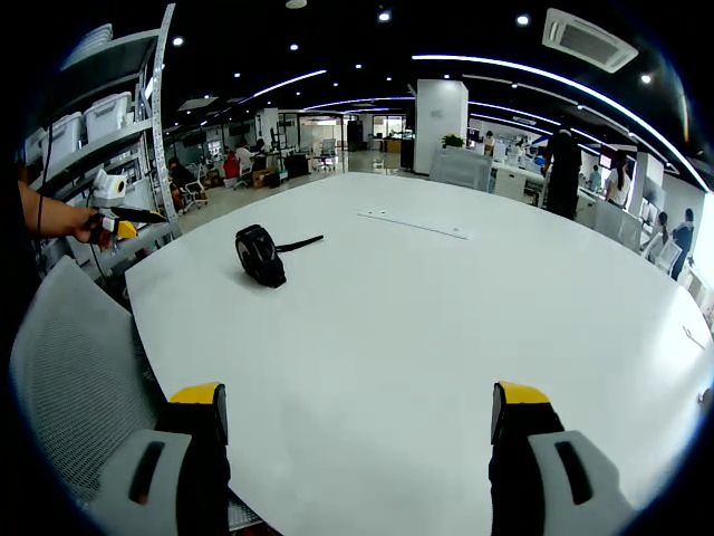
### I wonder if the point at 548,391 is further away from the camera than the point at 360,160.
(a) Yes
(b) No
b

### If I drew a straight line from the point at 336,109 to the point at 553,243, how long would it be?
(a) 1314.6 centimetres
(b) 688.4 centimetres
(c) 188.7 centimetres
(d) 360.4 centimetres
b

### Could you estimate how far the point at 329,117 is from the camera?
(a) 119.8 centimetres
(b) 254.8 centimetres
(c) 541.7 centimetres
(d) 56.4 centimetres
c

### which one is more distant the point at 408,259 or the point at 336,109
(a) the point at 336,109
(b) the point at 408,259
a

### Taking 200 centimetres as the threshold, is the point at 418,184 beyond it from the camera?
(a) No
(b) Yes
a

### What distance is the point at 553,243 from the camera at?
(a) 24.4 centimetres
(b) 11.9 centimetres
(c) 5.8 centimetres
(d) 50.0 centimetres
d

